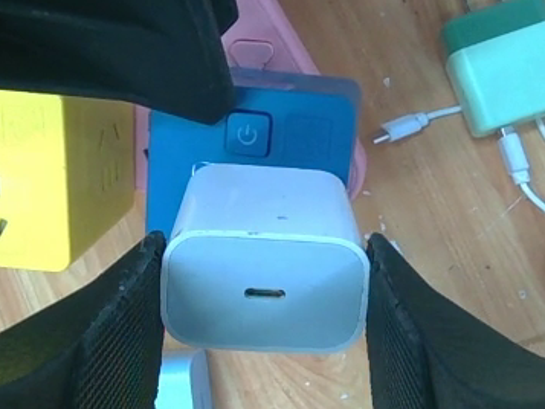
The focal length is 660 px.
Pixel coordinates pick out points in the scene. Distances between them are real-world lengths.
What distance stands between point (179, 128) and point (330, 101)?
0.145 ft

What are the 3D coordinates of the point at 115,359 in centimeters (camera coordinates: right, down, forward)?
(-2.3, 2.3, 10.0)

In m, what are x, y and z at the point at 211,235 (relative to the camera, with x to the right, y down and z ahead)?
(-0.012, 0.006, 0.130)

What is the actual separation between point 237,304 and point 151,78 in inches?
2.49

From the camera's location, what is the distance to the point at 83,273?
296 mm

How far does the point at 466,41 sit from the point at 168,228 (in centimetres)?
13.2

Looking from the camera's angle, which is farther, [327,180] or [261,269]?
[327,180]

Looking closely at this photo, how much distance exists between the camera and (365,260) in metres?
0.132

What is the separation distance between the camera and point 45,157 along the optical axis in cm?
19.6

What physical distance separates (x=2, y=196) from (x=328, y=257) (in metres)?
0.117

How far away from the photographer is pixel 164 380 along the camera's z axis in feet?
0.863

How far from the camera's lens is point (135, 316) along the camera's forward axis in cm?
11.2

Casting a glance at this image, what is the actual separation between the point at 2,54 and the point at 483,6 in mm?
196

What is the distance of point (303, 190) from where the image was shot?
0.156m

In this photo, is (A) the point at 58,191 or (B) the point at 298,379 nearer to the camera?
(A) the point at 58,191

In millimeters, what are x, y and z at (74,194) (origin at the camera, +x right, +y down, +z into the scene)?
(-61, -3, 204)

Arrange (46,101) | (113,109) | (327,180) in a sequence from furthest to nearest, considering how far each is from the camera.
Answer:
1. (113,109)
2. (46,101)
3. (327,180)

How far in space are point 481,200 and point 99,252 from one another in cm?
16.6

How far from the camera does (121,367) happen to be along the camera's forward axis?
104 millimetres

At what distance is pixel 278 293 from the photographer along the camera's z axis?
0.135 metres

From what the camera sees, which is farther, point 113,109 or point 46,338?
point 113,109

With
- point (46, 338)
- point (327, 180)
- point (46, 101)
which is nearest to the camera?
point (46, 338)

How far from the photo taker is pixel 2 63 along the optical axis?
5.73 inches
